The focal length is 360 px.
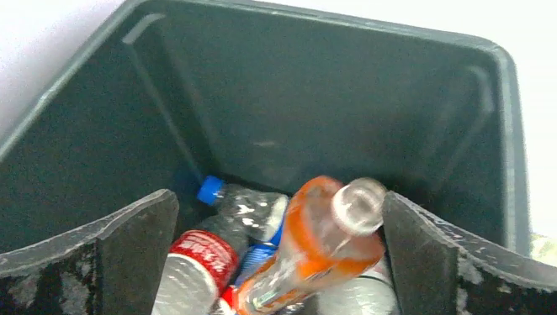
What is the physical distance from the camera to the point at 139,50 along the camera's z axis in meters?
0.28

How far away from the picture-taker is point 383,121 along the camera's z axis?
0.952 feet

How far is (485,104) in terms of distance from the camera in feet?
0.69

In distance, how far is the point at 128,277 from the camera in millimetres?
110

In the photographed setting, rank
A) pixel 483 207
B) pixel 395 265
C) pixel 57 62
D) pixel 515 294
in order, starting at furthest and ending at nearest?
pixel 57 62, pixel 483 207, pixel 395 265, pixel 515 294

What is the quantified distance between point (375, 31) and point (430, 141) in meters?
0.10

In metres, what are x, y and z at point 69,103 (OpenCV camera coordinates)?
(-0.134, -0.035, 0.238)

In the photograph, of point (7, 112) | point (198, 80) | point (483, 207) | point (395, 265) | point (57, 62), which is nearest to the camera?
point (395, 265)

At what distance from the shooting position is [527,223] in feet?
0.53

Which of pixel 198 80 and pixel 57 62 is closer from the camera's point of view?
pixel 57 62

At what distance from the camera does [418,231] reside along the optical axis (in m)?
0.10

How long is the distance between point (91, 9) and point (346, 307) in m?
0.30

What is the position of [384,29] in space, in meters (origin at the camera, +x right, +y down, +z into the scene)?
(0.068, -0.082, 0.229)

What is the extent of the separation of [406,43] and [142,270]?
7.89 inches

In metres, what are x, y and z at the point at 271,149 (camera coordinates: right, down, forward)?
(-0.007, -0.009, 0.374)

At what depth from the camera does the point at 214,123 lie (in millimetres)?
367

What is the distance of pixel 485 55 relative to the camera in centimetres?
21.3

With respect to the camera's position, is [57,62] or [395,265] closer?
[395,265]

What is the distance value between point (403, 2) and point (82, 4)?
263 millimetres

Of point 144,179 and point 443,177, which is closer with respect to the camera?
point 443,177

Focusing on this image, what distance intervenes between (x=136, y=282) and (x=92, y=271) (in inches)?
1.04

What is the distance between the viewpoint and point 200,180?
1.355ft

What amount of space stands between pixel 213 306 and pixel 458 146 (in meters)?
0.24
